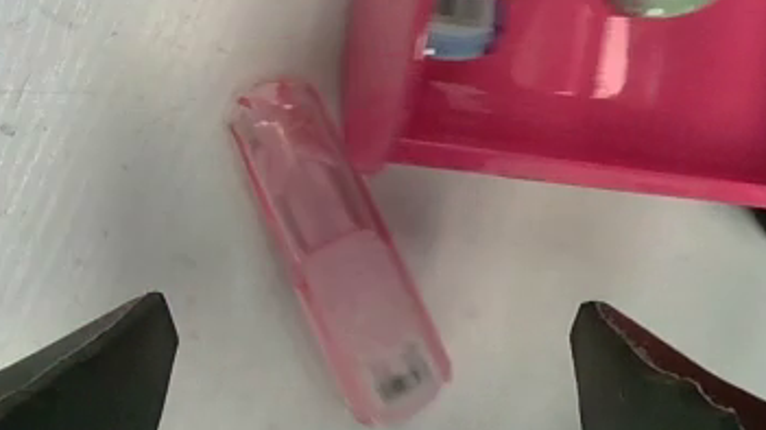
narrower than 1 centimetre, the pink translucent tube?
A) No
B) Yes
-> A) No
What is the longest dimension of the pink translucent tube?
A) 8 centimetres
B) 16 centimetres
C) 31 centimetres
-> A) 8 centimetres
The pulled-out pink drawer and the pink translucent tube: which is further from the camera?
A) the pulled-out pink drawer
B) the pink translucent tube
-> B) the pink translucent tube
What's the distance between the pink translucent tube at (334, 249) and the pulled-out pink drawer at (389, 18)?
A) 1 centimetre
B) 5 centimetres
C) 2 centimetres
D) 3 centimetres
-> B) 5 centimetres
